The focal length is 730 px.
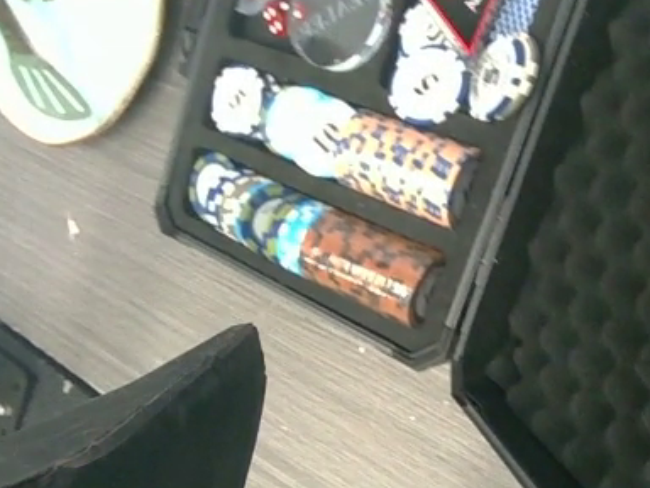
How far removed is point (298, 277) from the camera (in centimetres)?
38.9

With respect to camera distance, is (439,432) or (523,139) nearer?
(523,139)

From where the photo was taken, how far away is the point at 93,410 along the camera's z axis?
0.11 m

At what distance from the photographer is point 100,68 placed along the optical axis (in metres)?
0.55

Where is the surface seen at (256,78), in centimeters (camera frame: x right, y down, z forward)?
(-3.5, -8.9, 41.4)

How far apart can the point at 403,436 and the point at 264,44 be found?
0.750 feet

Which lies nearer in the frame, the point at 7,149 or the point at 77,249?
the point at 77,249

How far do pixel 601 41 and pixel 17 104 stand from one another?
0.45 metres

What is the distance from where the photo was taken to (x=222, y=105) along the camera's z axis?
43.0cm

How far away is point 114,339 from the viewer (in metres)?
0.56

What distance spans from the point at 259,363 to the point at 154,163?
406 millimetres

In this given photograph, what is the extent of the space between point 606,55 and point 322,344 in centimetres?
23.9

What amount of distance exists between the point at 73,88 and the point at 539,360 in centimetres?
40.5

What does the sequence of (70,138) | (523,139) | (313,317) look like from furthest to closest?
1. (70,138)
2. (313,317)
3. (523,139)

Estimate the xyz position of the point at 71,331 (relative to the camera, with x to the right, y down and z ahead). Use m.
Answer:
(-0.183, 0.065, 0.589)

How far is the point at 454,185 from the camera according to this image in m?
0.32

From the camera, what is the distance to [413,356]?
0.35 m

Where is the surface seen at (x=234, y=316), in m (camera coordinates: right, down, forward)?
(-0.055, 0.047, 0.491)

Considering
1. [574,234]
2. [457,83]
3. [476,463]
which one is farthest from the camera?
[476,463]

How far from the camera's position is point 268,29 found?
0.41m

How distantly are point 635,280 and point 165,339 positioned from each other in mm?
358

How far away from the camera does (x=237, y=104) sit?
422mm

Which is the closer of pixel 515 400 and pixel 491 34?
pixel 515 400
